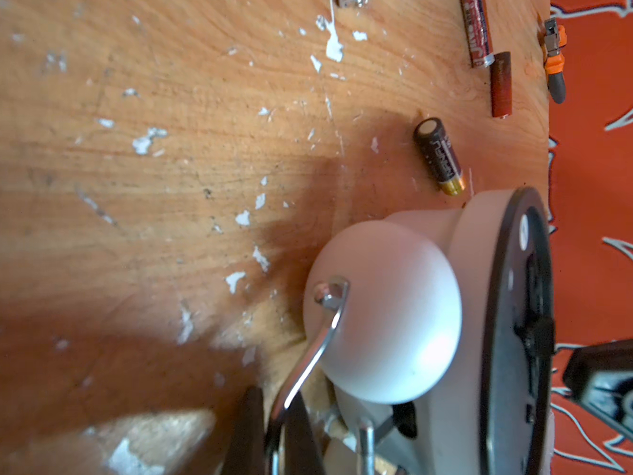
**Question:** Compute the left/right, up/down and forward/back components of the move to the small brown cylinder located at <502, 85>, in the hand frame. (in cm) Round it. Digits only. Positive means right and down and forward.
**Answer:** +18, -6, +22

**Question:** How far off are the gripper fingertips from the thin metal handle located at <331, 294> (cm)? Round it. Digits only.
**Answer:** 4

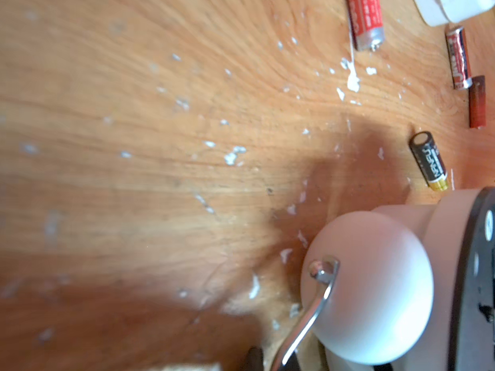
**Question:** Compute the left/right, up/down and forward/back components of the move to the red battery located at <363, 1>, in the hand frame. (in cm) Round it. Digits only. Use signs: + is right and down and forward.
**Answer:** +4, -11, +9

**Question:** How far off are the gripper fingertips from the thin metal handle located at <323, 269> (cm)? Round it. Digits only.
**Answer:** 4

